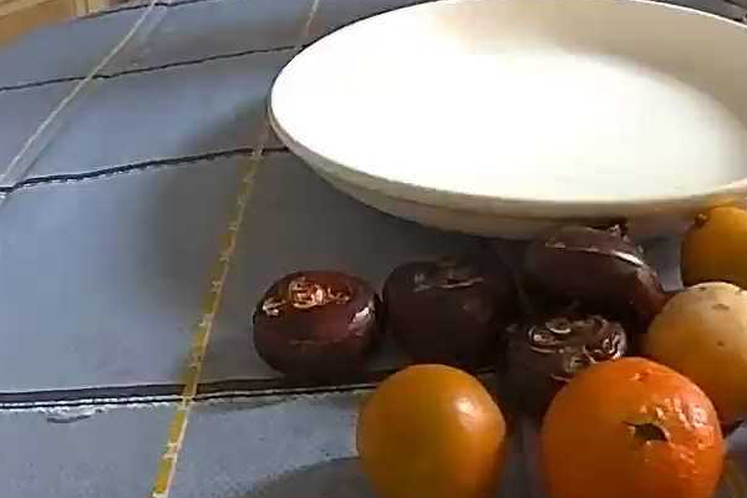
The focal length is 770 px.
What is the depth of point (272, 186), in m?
0.336
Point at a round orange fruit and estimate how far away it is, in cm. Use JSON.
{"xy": [633, 450], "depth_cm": 15.9}
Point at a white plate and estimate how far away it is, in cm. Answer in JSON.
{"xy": [514, 112], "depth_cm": 35.8}
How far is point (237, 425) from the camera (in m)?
0.223
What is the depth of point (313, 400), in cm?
22.9
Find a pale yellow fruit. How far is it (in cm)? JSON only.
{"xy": [722, 336], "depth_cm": 19.2}
